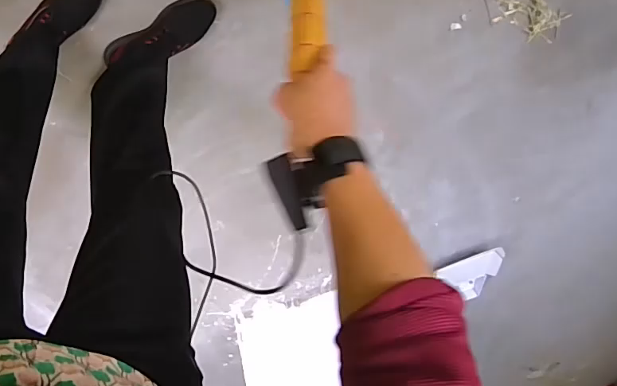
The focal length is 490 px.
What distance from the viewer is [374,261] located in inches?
13.61

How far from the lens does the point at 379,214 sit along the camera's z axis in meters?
0.361

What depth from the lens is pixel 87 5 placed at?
747 millimetres

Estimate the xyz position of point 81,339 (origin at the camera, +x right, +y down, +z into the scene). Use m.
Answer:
(-0.227, 0.155, 0.452)

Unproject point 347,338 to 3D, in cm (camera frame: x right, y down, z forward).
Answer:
(3.2, 10.1, 33.9)

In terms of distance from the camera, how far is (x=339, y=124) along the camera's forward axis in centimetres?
47.5

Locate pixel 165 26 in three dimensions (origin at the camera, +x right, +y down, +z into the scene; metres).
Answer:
(-0.248, -0.304, 0.827)

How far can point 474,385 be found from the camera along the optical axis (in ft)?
0.913

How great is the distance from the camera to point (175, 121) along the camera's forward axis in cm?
101.6

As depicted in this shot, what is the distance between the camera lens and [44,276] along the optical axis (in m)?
1.096

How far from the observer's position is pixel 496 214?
59.72 inches

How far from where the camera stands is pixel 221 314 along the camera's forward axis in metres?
1.479
